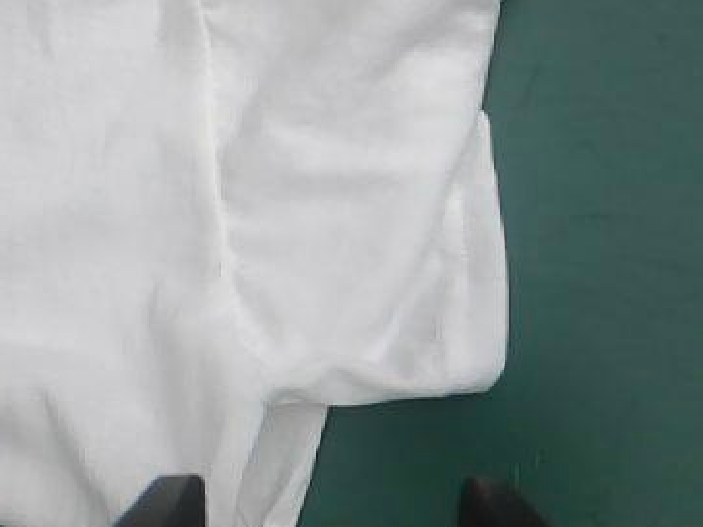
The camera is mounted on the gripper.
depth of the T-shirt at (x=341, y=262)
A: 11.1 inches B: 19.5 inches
A: 11.1 inches

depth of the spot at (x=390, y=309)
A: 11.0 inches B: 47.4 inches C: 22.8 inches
A: 11.0 inches

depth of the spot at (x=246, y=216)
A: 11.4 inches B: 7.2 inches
A: 11.4 inches

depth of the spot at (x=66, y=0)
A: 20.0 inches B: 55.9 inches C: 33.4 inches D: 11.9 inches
D: 11.9 inches

